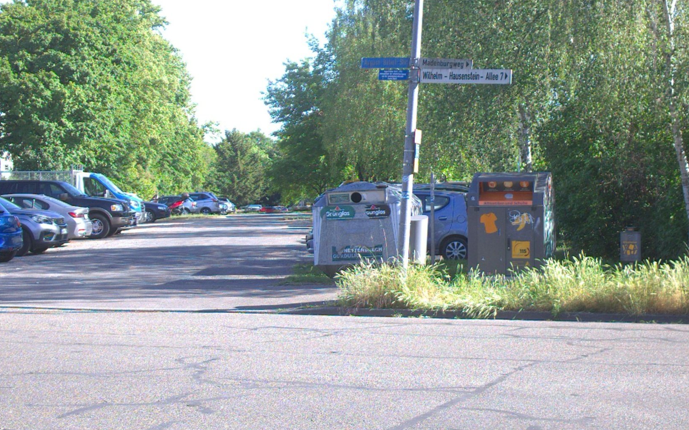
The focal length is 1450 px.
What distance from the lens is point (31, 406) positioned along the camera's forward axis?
34.4ft

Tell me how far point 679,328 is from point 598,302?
155 centimetres

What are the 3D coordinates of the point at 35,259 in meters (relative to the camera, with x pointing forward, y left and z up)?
(31.96, 6.80, -0.97)

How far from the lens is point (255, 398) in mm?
10841

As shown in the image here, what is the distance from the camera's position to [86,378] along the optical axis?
1216 cm

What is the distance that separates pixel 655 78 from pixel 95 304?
11.5 m

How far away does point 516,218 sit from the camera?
74.7 feet

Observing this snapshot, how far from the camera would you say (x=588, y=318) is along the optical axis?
18.7 metres

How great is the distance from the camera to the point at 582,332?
55.7 feet

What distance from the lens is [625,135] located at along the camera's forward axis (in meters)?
28.0

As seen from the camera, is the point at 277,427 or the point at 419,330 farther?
the point at 419,330

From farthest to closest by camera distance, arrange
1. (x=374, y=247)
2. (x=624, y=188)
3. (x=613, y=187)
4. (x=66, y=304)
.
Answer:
(x=624, y=188), (x=613, y=187), (x=374, y=247), (x=66, y=304)

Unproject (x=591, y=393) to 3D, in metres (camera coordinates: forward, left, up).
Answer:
(11.05, -1.88, -1.35)

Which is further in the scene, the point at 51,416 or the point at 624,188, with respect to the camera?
the point at 624,188

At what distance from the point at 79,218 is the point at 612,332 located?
78.9 ft

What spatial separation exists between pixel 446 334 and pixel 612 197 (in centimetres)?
1107

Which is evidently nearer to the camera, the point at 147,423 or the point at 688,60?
the point at 147,423

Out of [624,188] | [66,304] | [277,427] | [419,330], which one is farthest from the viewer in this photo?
[624,188]

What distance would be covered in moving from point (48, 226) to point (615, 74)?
46.6 feet

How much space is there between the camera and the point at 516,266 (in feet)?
74.8

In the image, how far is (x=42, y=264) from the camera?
95.9ft

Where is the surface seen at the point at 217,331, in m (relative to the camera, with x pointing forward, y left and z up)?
(16.89, 1.48, -1.35)

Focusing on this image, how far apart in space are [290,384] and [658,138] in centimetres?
1395
